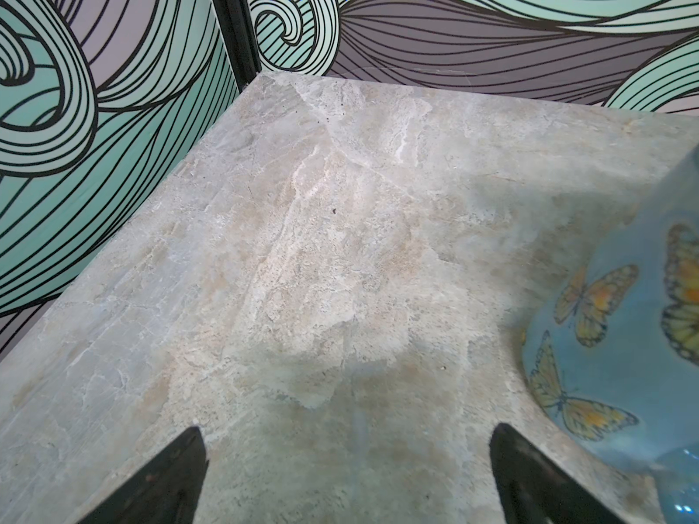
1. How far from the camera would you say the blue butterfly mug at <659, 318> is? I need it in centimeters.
The blue butterfly mug at <659, 318> sits 9.0 centimeters from the camera.
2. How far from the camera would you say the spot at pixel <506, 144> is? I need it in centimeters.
The spot at pixel <506, 144> sits 28.8 centimeters from the camera.
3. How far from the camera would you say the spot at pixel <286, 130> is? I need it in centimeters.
The spot at pixel <286, 130> sits 30.9 centimeters from the camera.
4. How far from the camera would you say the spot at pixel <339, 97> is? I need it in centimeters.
The spot at pixel <339, 97> sits 34.3 centimeters from the camera.
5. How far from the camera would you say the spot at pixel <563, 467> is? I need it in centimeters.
The spot at pixel <563, 467> sits 13.8 centimeters from the camera.
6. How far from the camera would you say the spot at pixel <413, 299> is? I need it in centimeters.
The spot at pixel <413, 299> sits 19.3 centimeters from the camera.
